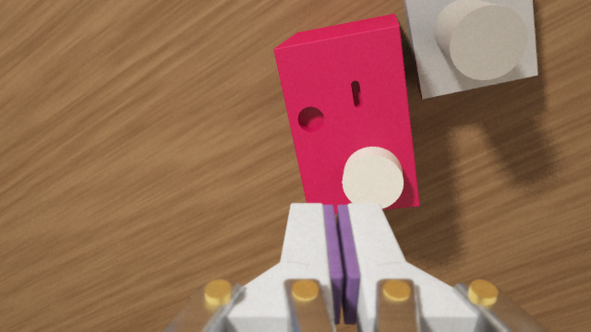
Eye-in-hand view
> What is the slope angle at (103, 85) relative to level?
0°
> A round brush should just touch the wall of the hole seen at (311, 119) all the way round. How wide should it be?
15 mm
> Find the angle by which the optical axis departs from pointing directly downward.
25°
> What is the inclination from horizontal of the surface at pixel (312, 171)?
0°
